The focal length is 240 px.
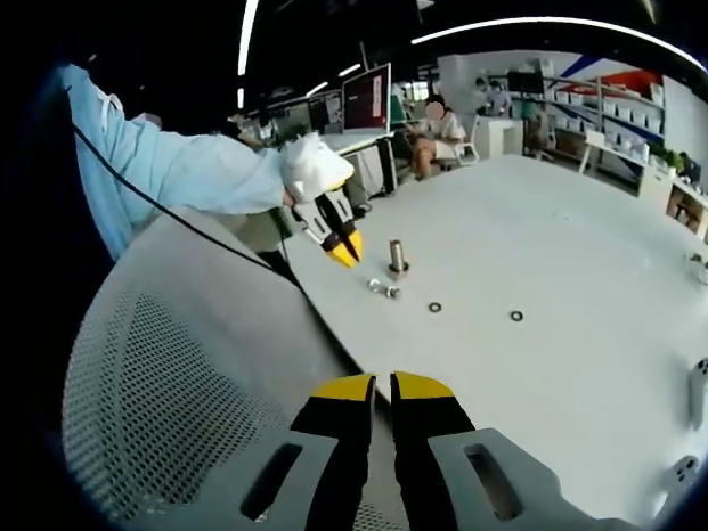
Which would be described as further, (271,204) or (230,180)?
(271,204)

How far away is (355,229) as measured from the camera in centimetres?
37.0

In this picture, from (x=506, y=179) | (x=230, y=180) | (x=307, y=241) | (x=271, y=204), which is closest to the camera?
(x=230, y=180)

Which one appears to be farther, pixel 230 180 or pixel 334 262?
pixel 334 262

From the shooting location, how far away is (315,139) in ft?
0.799

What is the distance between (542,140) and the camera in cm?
272.5

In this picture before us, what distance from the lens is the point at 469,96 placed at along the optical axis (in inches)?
125.89

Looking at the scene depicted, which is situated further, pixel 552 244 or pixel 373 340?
pixel 552 244

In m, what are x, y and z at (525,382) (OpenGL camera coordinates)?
(0.196, -0.138, -0.204)

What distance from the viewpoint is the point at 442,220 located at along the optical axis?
0.529m

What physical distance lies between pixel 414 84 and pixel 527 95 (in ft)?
6.766

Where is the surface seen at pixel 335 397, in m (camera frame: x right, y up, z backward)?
(-0.008, -0.054, -0.088)

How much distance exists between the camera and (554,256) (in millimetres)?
341

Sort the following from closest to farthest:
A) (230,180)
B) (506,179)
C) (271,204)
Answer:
(230,180)
(271,204)
(506,179)

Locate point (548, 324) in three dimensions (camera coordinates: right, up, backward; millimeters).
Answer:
(271, -83, -248)

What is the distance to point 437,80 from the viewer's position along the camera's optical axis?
3402 millimetres

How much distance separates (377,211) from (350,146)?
0.720 feet

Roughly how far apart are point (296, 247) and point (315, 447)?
1.807ft

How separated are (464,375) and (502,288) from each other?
0.164 meters

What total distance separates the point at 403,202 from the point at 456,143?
180.0cm

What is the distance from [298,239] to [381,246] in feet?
0.771

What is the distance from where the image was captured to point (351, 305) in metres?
0.380

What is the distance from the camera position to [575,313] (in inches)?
9.45
